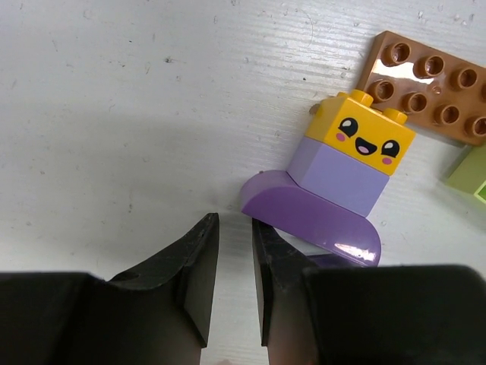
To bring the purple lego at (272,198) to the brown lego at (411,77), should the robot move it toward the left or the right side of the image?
Right.

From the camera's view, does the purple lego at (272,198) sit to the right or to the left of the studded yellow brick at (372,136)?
Left.

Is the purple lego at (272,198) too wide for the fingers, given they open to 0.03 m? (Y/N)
N.

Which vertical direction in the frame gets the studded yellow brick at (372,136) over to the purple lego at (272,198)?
Down.

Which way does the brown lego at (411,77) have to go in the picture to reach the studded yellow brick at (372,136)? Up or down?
Down.

